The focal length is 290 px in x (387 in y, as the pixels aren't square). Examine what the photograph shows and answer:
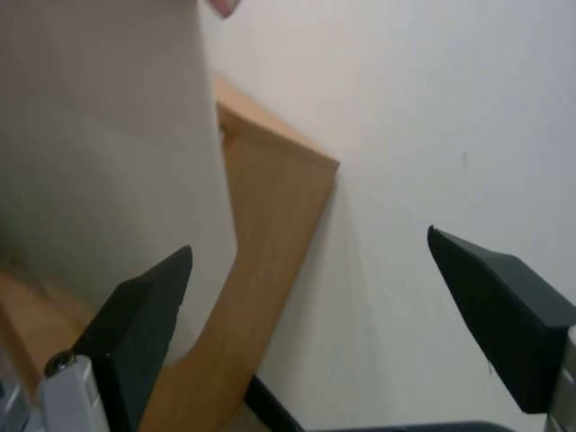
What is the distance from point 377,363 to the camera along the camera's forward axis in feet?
1.742

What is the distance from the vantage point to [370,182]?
0.527 m

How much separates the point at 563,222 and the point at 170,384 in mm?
558

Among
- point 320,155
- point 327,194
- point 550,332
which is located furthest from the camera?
point 327,194

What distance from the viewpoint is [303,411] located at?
59.9cm

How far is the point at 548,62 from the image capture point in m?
0.419

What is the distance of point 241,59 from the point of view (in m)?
0.635

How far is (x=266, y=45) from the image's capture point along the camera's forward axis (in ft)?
1.994

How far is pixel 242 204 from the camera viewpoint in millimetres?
307

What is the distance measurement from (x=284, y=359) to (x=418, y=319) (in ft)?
0.906

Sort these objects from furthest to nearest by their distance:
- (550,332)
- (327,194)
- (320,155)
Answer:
(327,194) → (320,155) → (550,332)

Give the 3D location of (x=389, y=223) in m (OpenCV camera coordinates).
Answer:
(0.177, 0.010, 0.515)

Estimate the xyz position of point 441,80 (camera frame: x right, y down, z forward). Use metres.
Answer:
(0.250, -0.167, 0.477)

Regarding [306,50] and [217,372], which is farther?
[306,50]

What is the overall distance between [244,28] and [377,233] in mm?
430

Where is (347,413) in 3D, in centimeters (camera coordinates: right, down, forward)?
(11.2, 28.7, 55.8)

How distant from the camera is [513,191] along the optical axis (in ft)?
1.442

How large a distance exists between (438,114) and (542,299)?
46.0 centimetres

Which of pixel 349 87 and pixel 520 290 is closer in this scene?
pixel 520 290

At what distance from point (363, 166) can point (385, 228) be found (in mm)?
93

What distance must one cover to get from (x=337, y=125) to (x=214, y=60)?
1.047 feet

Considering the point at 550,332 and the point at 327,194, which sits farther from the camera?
the point at 327,194

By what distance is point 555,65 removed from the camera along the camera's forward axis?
416 mm
